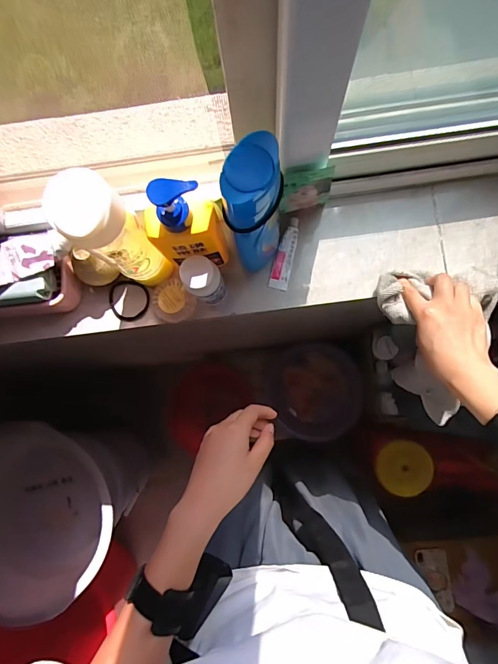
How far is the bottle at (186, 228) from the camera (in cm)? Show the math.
Edge pixels: (179, 180), (179, 265)
Actual span parallel to the image plane ≈ 8.7 cm
Span in the image = 265 − 180 = 85 px
Focal length ≈ 400 px
Distance from the camera = focal length × actual span ÷ span in the image = 400 × 8.7 ÷ 85 = 40.9 cm
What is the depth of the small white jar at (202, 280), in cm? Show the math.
Edge pixels: (203, 256), (203, 302)
Actual span parallel to the image plane ≈ 5.3 cm
Span in the image = 302 − 256 = 46 px
Distance from the camera = focal length × actual span ÷ span in the image = 400 × 5.3 ÷ 46 = 46.1 cm
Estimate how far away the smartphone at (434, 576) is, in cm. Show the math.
Edge pixels: (436, 547), (447, 612)
Actual span parallel to the image plane ≈ 16.2 cm
Span in the image = √((447 − 436)² + (612 − 547)²) = 66 px
Distance from the camera = focal length × actual span ÷ span in the image = 400 × 16.2 ÷ 66 = 98.2 cm
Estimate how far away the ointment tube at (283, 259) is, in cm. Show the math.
Edge pixels: (293, 217), (277, 290)
Actual span parallel to the image plane ≈ 9.5 cm
Span in the image = √((293 − 277)² + (290 − 217)²) = 75 px
Distance from the camera = focal length × actual span ÷ span in the image = 400 × 9.5 ÷ 75 = 50.7 cm
